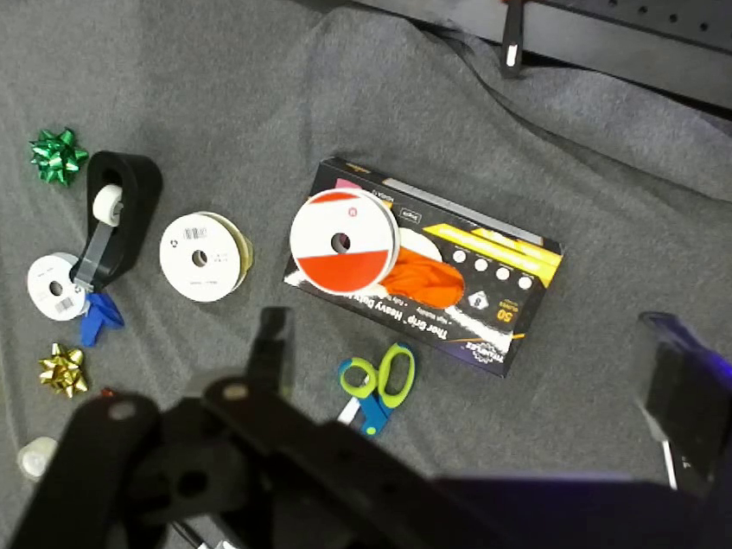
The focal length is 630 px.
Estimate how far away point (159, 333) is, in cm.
79.3
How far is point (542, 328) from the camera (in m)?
0.651
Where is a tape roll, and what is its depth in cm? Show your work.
Pixel: (58, 297)
Endpoints: (47, 255), (64, 320)
Size in the image = √((64 - 47)² + (320 - 255)²) = 67 px
Real size ≈ 8.6 cm
Distance from the camera = focal length × real size / size in the image = 630 × 8.6 / 67 = 80.9 cm
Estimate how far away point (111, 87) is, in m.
0.746
